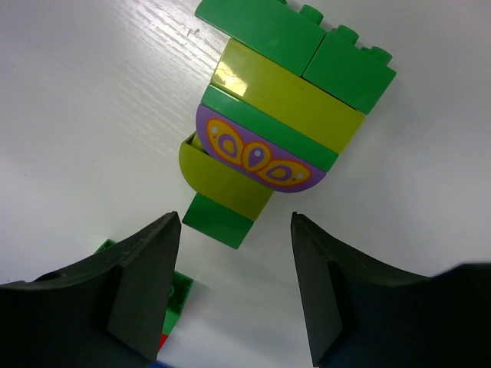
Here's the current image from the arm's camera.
- the yellow-green lego at (244, 73) distance along gripper axis: 2.9 cm.
- the green brick at (229, 106) camera range: 12.5 cm.
- forward reach from the jaw tips to the green lego at (351, 73): 2.6 cm.
